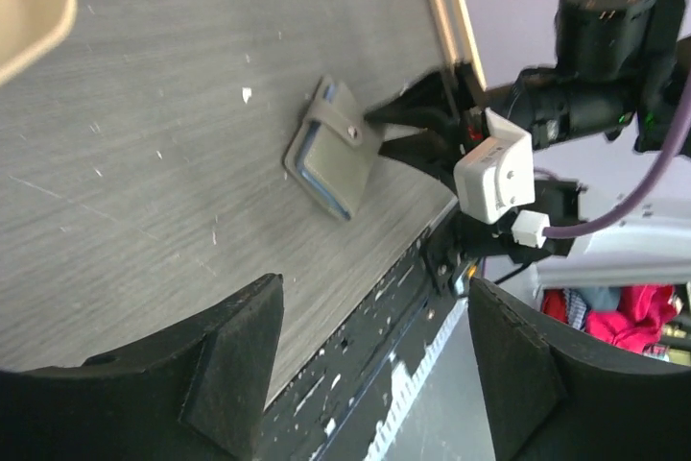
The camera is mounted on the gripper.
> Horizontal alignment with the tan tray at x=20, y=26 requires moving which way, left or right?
left
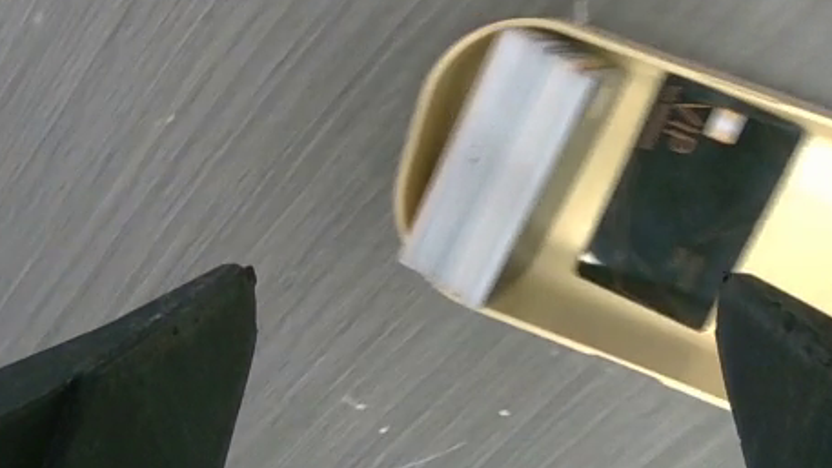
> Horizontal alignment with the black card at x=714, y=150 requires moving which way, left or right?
right
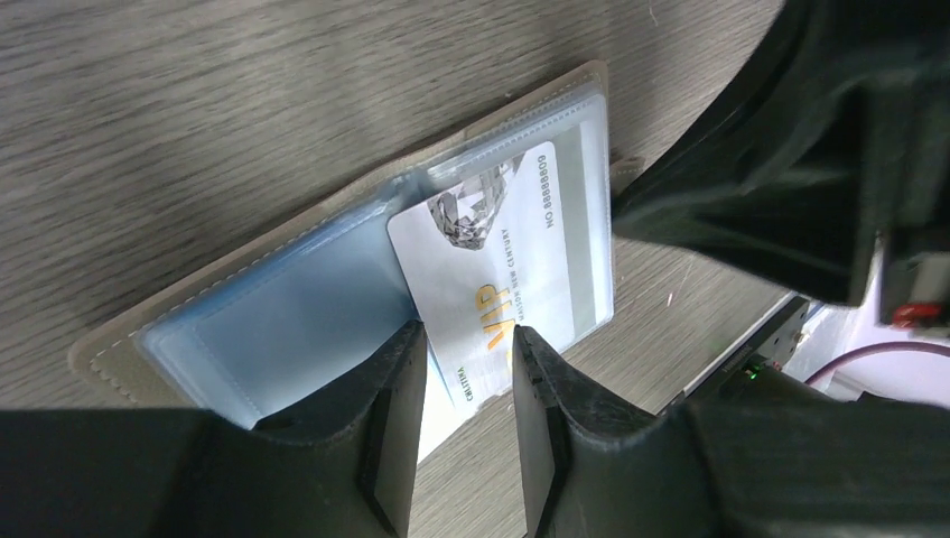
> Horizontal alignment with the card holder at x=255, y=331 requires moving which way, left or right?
left
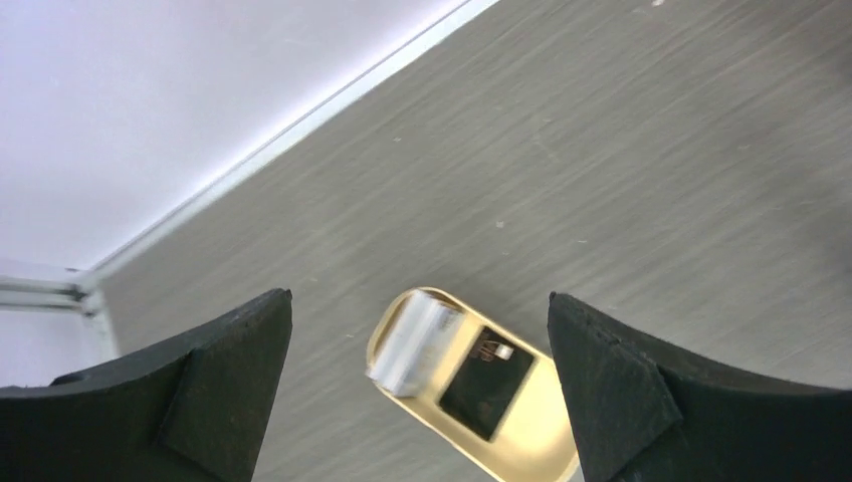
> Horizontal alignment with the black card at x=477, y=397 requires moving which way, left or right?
right
